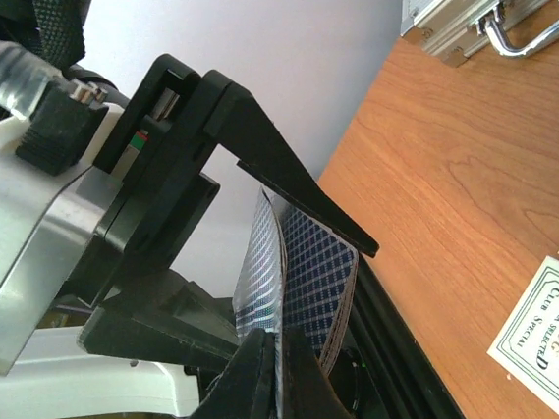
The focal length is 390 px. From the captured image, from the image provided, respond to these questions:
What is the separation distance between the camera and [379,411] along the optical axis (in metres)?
0.29

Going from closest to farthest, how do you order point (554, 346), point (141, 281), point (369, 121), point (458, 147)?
point (141, 281) < point (554, 346) < point (458, 147) < point (369, 121)

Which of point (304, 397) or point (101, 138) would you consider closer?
point (304, 397)

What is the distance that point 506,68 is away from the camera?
29.4 cm

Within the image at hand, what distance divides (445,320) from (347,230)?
0.18 m

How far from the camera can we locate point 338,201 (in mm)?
460

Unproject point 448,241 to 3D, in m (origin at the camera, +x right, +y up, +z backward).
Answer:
(0.129, -0.025, -0.294)

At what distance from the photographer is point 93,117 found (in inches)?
3.19

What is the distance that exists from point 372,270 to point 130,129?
11.28 inches

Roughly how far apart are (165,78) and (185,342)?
3.74 inches

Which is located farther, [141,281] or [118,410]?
[118,410]

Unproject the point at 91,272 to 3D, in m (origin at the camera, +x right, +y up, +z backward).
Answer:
(-0.072, -0.024, -0.146)

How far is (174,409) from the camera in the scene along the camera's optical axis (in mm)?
270

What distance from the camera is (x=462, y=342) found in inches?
10.12

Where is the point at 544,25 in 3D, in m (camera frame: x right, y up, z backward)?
(0.188, 0.131, -0.274)

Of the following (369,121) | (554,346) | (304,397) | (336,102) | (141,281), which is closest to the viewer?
(304,397)

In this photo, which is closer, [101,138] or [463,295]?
[101,138]

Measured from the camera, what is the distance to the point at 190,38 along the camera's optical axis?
0.45m

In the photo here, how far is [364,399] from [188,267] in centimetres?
37.7

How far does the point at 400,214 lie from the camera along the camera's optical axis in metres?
0.35

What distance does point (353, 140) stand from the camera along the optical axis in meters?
0.47

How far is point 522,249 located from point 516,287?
0.93 inches
